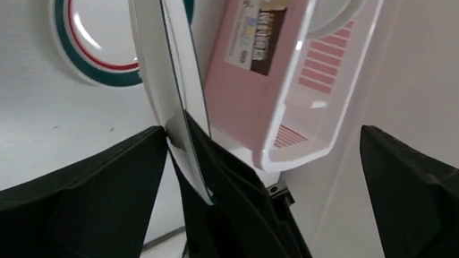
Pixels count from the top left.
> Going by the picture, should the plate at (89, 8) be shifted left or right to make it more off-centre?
left
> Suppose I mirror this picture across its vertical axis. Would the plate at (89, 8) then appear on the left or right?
right
